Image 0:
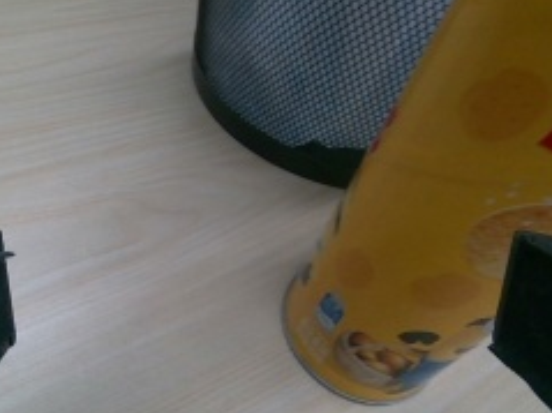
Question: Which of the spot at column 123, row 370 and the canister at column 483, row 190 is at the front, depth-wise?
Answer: That's the canister at column 483, row 190.

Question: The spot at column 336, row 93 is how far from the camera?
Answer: The camera is 10 inches from the spot at column 336, row 93.

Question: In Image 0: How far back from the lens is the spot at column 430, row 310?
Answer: Roughly 6 inches from the viewpoint.

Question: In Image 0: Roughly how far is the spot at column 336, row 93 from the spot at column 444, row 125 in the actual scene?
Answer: 5 inches

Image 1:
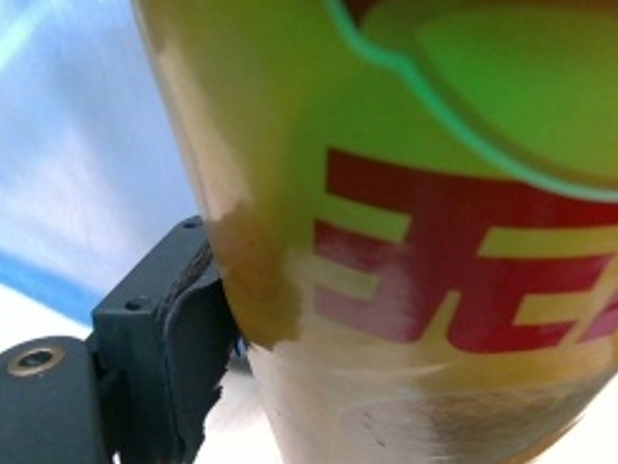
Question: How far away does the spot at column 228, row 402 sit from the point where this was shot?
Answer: The depth is 14 inches.

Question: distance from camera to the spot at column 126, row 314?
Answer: Looks like 3 inches.

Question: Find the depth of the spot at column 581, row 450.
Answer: 13 inches, roughly.

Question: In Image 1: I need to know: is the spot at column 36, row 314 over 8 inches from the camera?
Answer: yes

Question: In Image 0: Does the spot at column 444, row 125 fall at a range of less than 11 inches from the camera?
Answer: yes

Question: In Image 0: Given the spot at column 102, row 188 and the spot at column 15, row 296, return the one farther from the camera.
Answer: The more distant is the spot at column 102, row 188.

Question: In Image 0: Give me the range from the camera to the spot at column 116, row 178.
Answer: 9 inches, roughly.

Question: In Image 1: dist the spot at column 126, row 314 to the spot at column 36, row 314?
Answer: Around 14 inches.

